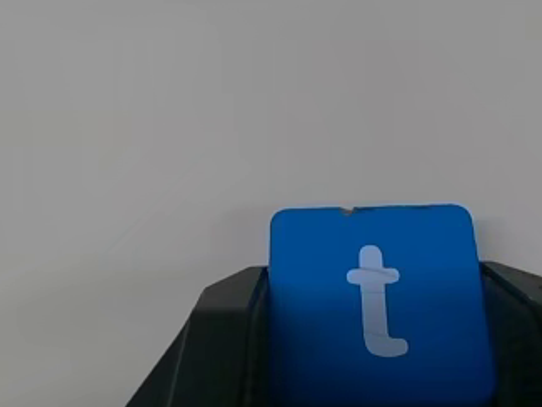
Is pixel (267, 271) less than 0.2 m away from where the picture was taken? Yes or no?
yes

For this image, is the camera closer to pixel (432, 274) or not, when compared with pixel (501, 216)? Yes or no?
yes

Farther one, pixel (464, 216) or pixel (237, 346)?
pixel (464, 216)

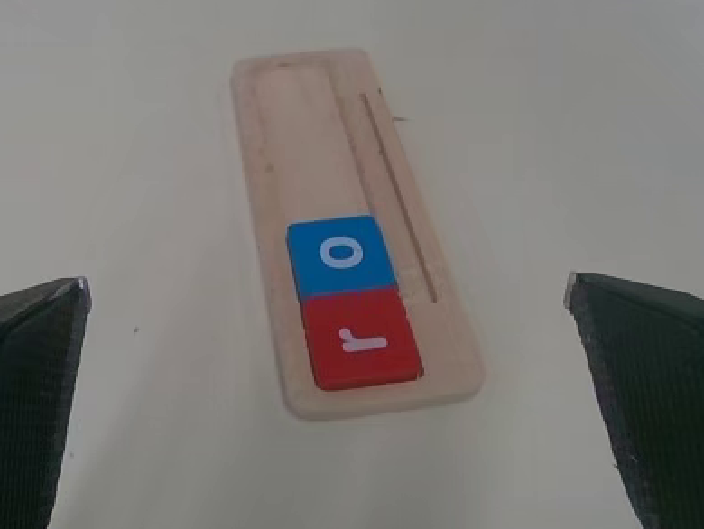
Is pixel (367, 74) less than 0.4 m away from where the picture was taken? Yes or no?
yes

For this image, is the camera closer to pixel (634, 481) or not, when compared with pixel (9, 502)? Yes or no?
no

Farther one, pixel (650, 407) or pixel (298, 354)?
pixel (298, 354)

